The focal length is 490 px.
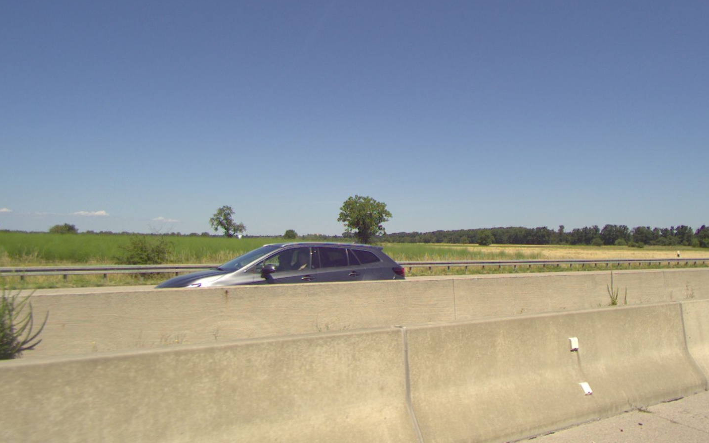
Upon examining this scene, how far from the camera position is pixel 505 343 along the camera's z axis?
3.81 m

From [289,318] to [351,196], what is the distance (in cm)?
6566

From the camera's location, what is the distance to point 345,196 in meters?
72.7

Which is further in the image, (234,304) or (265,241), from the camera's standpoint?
(265,241)

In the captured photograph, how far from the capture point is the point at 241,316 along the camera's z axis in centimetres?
500

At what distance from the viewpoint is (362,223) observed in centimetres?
7096

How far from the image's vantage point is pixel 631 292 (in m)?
8.36

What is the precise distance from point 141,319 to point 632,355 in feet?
15.1

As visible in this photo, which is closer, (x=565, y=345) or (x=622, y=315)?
(x=565, y=345)

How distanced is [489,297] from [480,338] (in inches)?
125

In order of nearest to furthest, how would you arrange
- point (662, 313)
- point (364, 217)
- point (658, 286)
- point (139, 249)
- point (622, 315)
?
point (622, 315) → point (662, 313) → point (658, 286) → point (139, 249) → point (364, 217)

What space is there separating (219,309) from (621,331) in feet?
12.8

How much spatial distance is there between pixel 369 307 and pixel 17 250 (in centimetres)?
2738

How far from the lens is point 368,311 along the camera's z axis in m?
5.75

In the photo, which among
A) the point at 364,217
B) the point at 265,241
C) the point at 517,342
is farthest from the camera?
the point at 364,217

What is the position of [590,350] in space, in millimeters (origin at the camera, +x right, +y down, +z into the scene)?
(2128, 1116, 4325)

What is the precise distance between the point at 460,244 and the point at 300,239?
17563mm

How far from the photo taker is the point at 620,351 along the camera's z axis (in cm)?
452

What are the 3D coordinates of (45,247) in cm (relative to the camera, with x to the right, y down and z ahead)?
(-1677, 134, 2700)

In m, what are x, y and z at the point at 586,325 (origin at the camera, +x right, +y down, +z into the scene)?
(2.08, 0.90, 4.32)

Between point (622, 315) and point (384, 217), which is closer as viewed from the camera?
point (622, 315)

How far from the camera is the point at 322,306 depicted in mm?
5482

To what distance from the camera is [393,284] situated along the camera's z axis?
19.6ft
